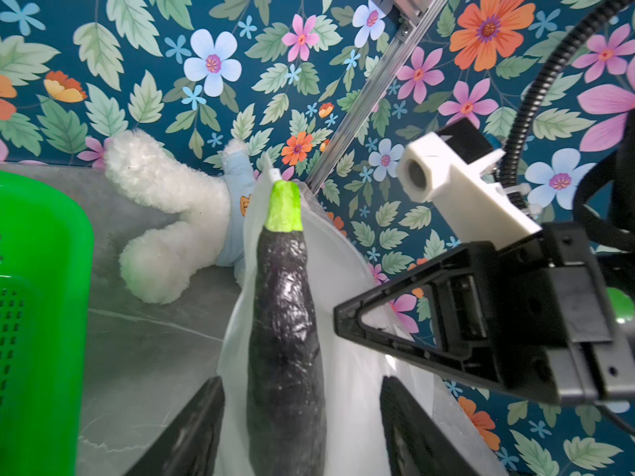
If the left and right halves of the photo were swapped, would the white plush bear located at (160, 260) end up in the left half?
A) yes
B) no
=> B
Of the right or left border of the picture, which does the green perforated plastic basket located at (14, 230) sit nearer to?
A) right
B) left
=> B
